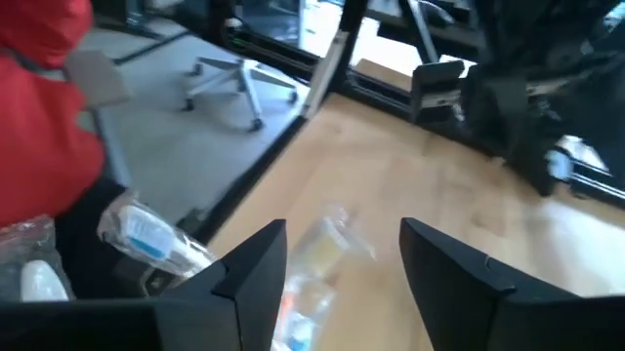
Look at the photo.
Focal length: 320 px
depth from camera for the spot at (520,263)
385mm.
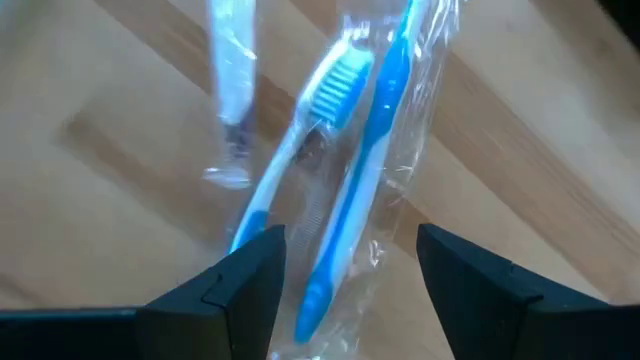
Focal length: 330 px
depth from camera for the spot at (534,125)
126mm.
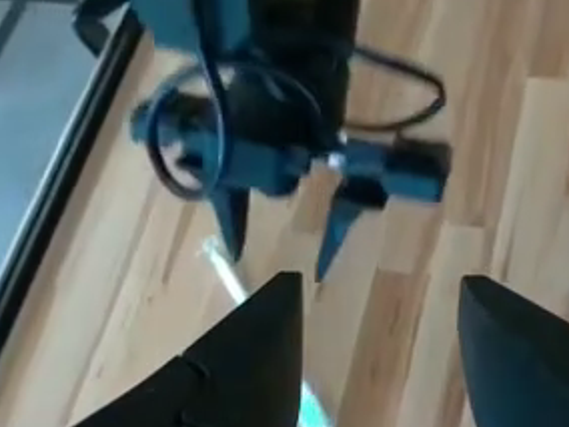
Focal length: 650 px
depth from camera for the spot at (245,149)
303mm.
